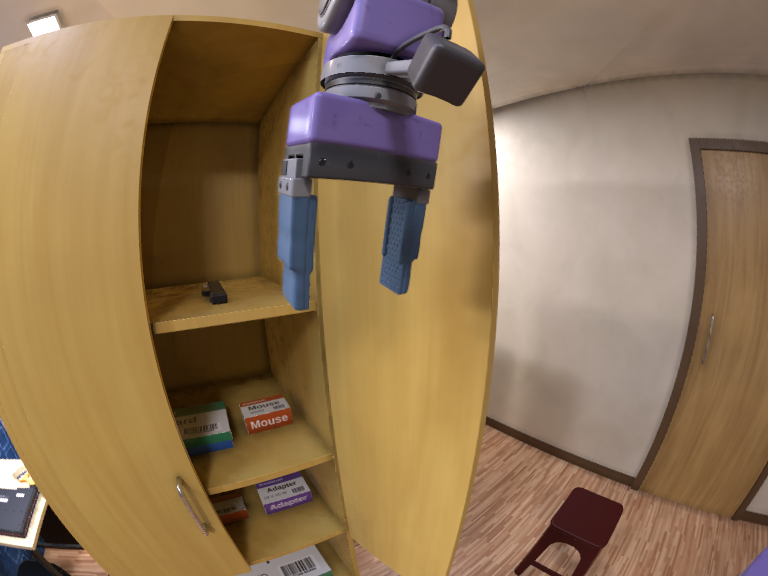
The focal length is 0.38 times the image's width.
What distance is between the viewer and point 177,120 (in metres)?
0.651

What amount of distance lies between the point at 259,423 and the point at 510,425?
2.038m

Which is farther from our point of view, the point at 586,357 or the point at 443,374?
the point at 586,357

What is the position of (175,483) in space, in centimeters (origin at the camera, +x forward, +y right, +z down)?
(35.1, -37.2, 34.9)

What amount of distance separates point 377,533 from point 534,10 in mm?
1813

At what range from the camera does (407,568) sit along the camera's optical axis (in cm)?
44.2

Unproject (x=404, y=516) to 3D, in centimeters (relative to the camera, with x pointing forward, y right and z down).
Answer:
(41.9, 3.7, 41.0)

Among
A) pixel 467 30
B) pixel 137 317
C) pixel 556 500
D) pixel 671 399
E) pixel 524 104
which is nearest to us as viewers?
pixel 467 30

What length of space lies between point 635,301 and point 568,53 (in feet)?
4.502

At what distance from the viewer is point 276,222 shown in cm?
68.5

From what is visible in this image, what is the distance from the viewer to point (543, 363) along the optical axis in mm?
1760

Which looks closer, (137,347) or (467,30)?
(467,30)

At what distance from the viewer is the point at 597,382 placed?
143.0cm

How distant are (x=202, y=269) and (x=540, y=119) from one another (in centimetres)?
203.8

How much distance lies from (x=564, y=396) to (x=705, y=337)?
1013 mm

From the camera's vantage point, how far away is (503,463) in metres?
1.695

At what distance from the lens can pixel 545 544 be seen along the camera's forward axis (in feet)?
2.500

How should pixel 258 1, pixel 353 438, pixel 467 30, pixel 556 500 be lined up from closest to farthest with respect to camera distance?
pixel 467 30, pixel 353 438, pixel 258 1, pixel 556 500

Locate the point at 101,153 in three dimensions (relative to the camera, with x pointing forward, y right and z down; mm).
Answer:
(250, -402, -191)

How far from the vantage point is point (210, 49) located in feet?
1.253

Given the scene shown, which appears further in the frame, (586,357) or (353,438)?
(586,357)

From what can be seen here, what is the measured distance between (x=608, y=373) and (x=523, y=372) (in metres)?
0.642

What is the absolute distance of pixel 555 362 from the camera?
168.4cm
